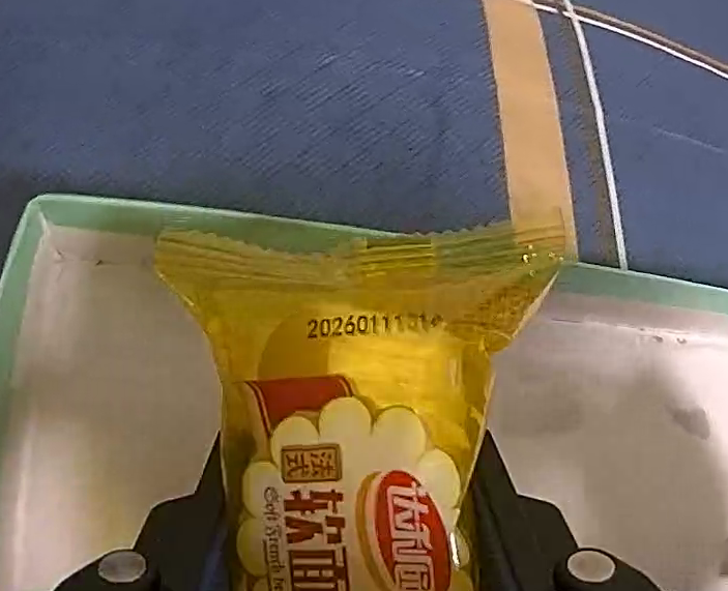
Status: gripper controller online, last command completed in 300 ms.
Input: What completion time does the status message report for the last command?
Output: 300 ms
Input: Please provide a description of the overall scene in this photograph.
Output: A black gripper holds a yellow, translucent food packet printed with Chinese characters and a red oval logo. Behind it is a shallow container with a whitish interior and a green rim. The container rests on a dark blue surface marked with a tan stripe and white lines.
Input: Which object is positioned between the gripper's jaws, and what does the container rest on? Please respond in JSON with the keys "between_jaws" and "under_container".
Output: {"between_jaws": "yellow food packet", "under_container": "blue surface"}
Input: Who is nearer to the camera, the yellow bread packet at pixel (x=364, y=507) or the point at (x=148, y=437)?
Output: The yellow bread packet at pixel (x=364, y=507).
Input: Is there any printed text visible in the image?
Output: Yes, there is.
